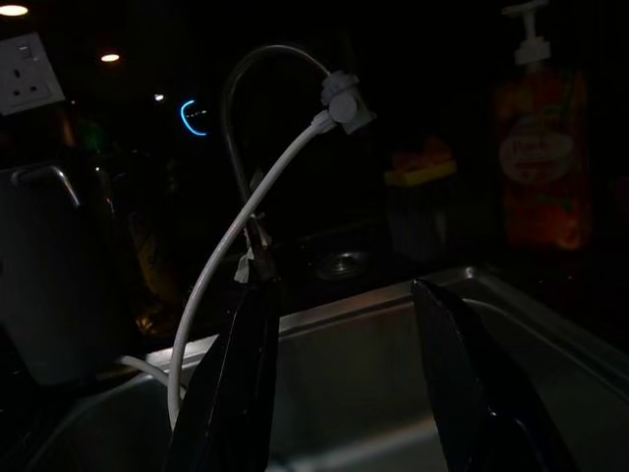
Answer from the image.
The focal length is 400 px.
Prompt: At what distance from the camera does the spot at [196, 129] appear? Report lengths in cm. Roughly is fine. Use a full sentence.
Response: In this image, the depth of the spot at [196, 129] is roughly 51 centimetres.

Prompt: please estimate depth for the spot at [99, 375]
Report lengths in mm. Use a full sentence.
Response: Seen from the camera, the spot at [99, 375] lies at a depth of 453 millimetres.

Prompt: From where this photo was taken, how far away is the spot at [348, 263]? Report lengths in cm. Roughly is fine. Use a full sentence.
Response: The spot at [348, 263] lies at roughly 53 centimetres from the camera.

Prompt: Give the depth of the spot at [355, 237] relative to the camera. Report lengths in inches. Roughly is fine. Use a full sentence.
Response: The spot at [355, 237] has a depth from the camera of 22 inches.

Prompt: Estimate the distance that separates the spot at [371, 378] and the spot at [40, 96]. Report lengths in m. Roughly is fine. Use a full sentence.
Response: The actual distance between the spot at [371, 378] and the spot at [40, 96] is close to 0.52 metres.

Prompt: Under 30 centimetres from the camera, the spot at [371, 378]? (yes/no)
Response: No.

